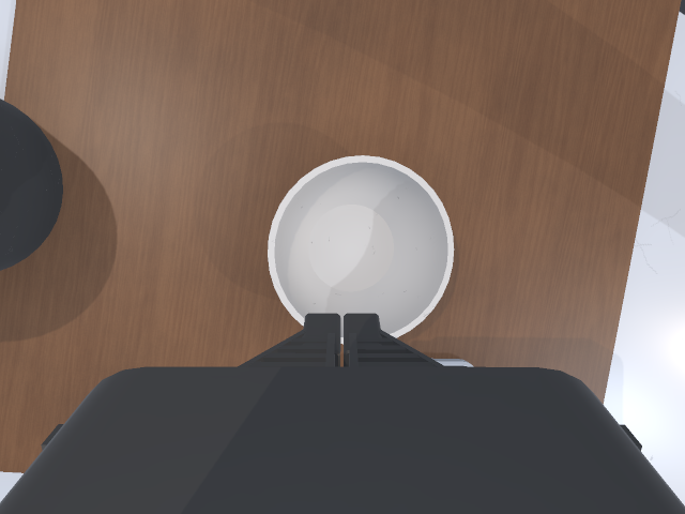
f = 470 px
The approach depth from the fingertips to the bowl at column 362, row 244 is about 4.8 inches.
The approach depth from the fingertips to the spot at pixel column 657, row 66 is about 7.2 inches.
The approach depth from the fingertips to the spot at pixel column 574, row 48 is about 6.9 inches.
